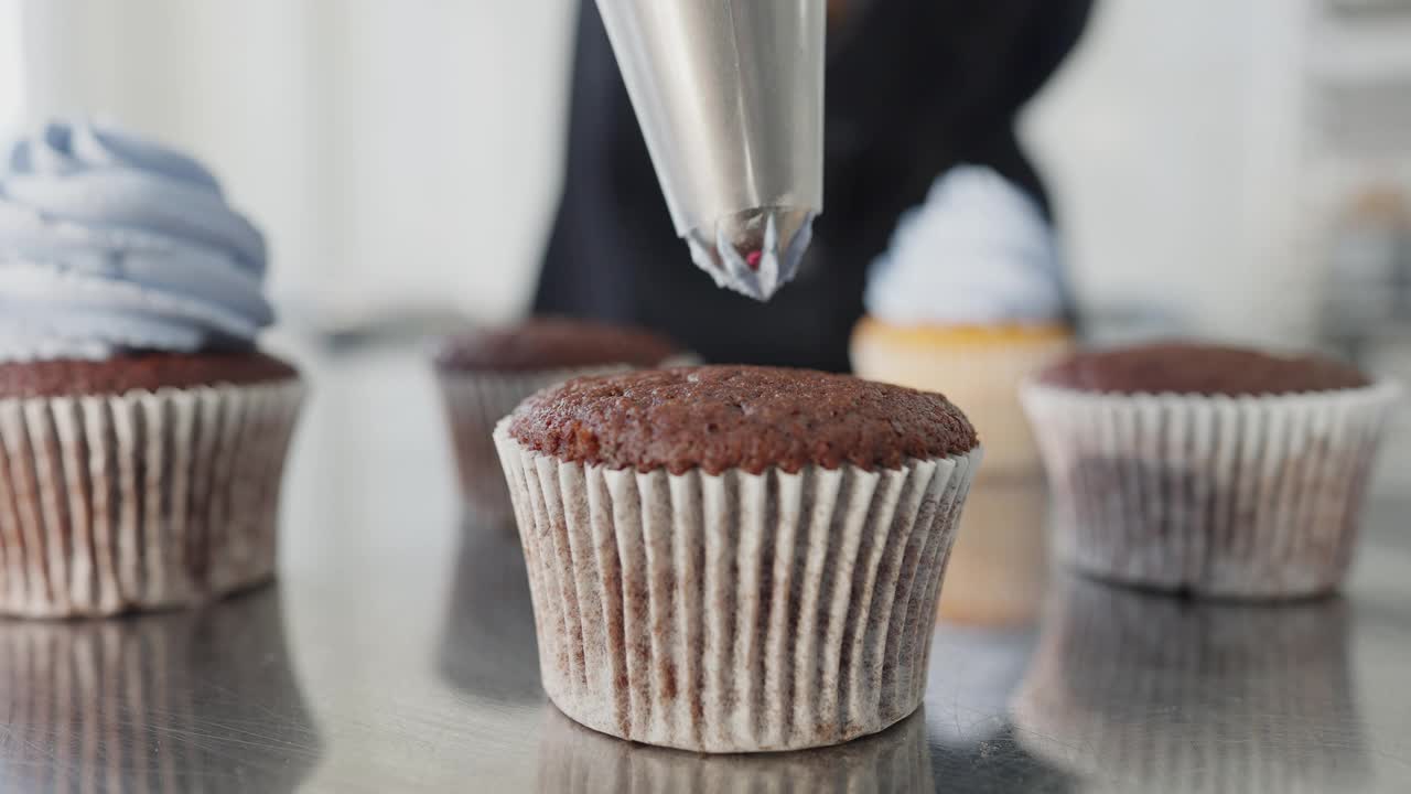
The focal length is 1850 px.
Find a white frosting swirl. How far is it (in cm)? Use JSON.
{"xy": [970, 257], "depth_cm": 50.8}
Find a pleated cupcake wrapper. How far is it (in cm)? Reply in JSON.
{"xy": [736, 593], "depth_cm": 28.3}
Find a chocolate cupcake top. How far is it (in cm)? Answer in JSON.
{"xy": [739, 421], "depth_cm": 28.0}
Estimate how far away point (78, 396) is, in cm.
33.7
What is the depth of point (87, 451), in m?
0.340
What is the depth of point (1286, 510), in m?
0.363
